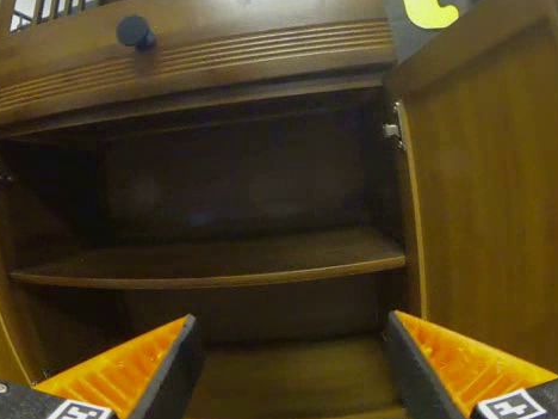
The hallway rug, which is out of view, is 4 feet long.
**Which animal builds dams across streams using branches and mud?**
Beavers build dams from branches and mud.

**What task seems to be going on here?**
The gripper seems to be opening a cabinet or reaching into it, perhaps to put something away.

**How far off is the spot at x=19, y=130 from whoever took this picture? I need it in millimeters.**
About 379 millimetres.

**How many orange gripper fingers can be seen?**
There are two orange gripper fingers.

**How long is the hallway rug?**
The hallway rug is 4 feet long.

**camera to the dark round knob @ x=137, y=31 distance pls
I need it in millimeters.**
Somewhere near 327 millimetres.

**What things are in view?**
A wooden cabinet with a shelf, open doors, a drawer front, a knob, a hinge, a yellow shape and gripper fingers.

